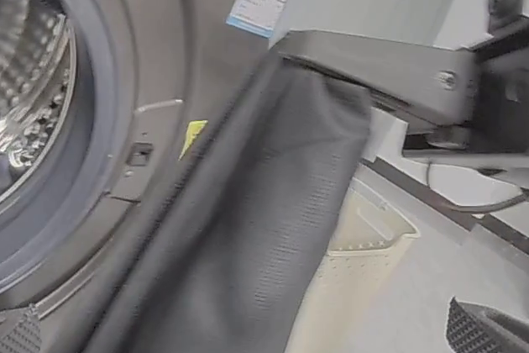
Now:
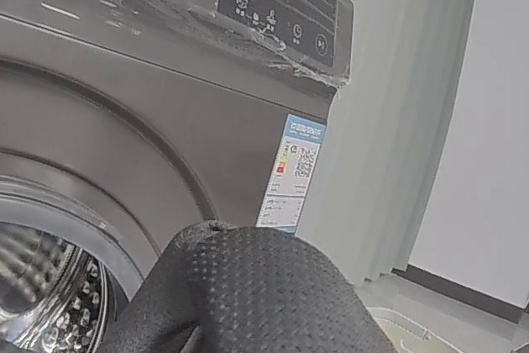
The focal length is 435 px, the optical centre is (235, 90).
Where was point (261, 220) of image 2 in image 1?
[236, 10]
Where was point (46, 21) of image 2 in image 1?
out of view
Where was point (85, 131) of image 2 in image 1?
out of view
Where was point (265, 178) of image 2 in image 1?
out of view
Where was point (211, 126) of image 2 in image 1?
out of view
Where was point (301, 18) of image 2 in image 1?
out of view
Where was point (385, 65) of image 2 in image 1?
out of view
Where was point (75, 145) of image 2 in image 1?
out of view
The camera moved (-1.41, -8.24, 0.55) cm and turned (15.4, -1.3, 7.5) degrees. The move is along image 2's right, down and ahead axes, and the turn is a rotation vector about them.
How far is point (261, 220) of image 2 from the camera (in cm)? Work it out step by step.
Same point in image 1: (236, 10)
Lens distortion: small
Corrected for the turn = (236, 10) rotated by (-15.4, 1.3, -7.5) degrees = (243, 127)
Disparity in y = 127 - 220 = -93 px
Pixels from centre = 127 - 90 = 37 px
Depth = (focal length * move down - pixels from centre * move ahead) / disparity = (435 * (-8.24) - 37 * 0.55) / (-93) = (-3584.4 - 20.35) / (-93) = -3604.75 / (-93) = 38.8 cm
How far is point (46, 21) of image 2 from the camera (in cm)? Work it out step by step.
Same point in image 1: out of view, so can't triangulate
Depth by eye: about 21.9 cm
